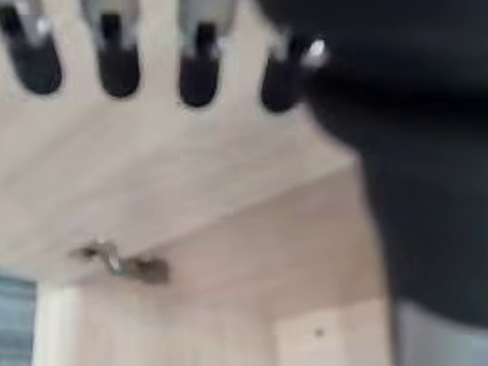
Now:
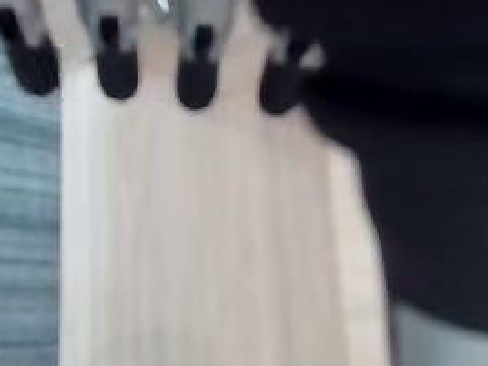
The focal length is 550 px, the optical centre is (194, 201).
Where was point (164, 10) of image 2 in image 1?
[115, 268]
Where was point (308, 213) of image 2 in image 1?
out of view
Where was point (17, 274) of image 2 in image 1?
out of view
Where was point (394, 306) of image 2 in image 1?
on the gripper
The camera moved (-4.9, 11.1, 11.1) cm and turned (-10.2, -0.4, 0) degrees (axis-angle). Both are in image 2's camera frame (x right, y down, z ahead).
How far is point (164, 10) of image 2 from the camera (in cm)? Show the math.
In image 1: (115, 268)
Lens distortion: small
Without the rotation = (115, 268) rotated by (10.2, 0.4, 0) degrees = (119, 170)
Shift in y = 170 − 10 = 160 px
Pixels from centre = 170 − 201 = -31 px
Depth = (focal length × move down − pixels from centre × move ahead) / shift = (550 × 11.1 − (-31) × 11.1) / 160 = (6105 − (-344.1)) / 160 = 6449.1 / 160 = 40.3 cm
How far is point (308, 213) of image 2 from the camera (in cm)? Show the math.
In image 1: out of view, so can't triangulate
Estimated depth ≈ 66.1 cm
